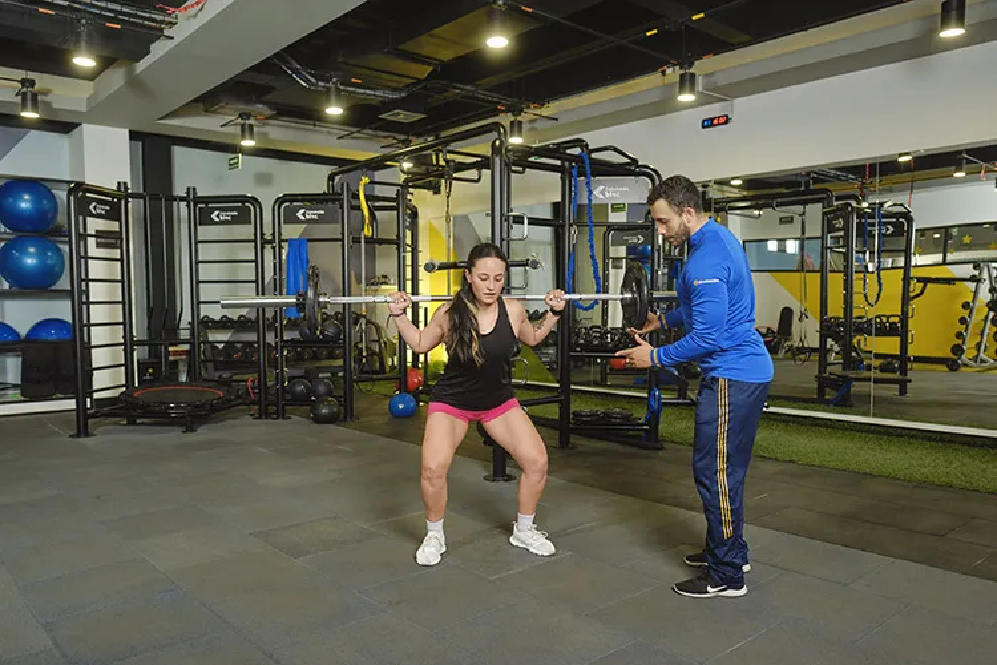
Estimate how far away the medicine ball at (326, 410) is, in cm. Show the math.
Opposite edges: (310, 410), (342, 410)
Actual size ≈ 24.9 cm
Size in the image = 342 − 310 = 32 px
Focal length ≈ 740 px
Depth = focal length × actual size ÷ size in the image = 740 × 24.9 ÷ 32 = 575.8 cm
